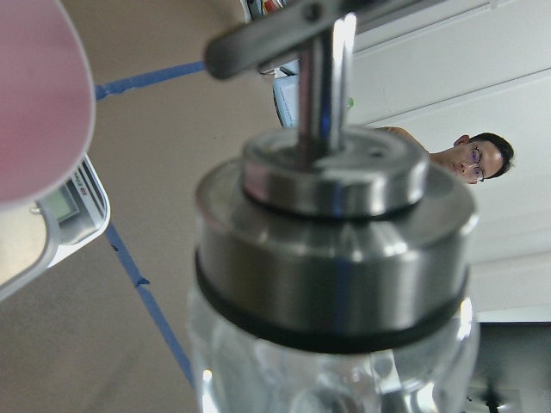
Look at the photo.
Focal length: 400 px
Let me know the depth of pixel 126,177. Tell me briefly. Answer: It's about 293 mm away.
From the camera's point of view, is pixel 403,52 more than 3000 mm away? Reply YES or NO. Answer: NO
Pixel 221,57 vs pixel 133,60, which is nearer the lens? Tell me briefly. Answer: Pixel 221,57 is closer to the camera.
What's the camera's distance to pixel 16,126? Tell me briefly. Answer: Approximately 117 mm.
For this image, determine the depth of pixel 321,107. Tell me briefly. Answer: I'd estimate 223 mm.
